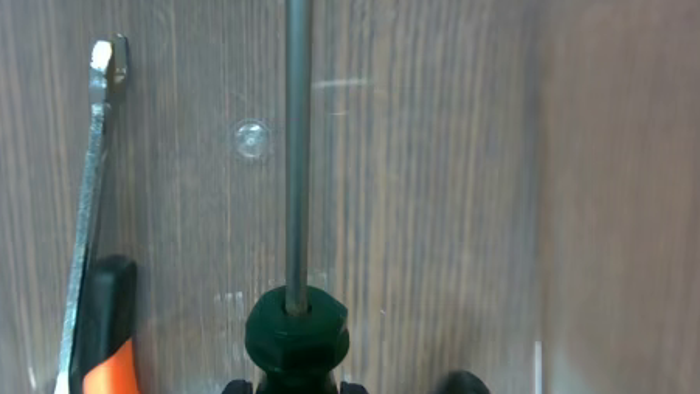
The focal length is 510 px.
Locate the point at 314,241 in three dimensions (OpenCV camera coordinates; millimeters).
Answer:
(-11, 13, 148)

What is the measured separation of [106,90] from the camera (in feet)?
0.447

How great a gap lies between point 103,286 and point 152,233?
0.024 metres

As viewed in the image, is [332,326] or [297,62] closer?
[332,326]

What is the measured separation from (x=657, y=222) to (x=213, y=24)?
0.140 m

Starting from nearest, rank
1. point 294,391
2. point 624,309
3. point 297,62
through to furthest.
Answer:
point 294,391 → point 297,62 → point 624,309

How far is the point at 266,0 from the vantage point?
0.456 feet

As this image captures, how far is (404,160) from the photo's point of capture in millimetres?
147

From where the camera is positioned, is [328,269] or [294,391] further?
[328,269]

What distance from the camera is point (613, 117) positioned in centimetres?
15.1

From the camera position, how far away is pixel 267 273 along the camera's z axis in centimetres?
14.8

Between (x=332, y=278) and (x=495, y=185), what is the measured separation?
5.4 cm

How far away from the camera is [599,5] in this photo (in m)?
0.147

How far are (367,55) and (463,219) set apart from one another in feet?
0.179

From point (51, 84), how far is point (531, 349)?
16.3 centimetres

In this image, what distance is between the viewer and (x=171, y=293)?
14.7cm

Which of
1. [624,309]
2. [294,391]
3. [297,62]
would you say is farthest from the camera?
[624,309]

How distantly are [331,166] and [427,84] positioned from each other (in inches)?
1.38

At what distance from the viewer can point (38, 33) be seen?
135mm

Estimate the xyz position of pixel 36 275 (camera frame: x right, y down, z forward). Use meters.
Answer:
(-0.096, 0.024, 0.143)

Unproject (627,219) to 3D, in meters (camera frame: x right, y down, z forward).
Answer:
(0.080, 0.007, 0.155)

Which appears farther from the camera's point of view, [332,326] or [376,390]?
[376,390]

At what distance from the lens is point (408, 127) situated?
14.6 cm
